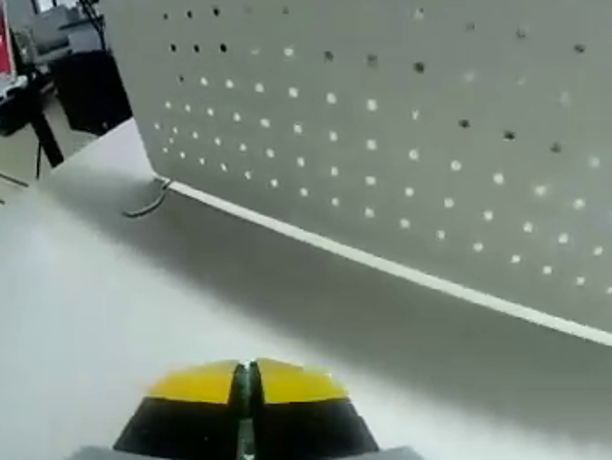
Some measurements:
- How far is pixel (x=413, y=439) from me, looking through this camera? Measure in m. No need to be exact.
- 0.19 m
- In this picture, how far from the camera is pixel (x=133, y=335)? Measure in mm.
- 243 mm
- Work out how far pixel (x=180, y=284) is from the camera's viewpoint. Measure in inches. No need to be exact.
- 11 in
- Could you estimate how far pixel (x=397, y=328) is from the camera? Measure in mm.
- 242 mm
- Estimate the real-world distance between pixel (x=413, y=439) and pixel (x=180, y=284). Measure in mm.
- 202 mm
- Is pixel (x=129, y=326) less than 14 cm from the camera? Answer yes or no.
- No
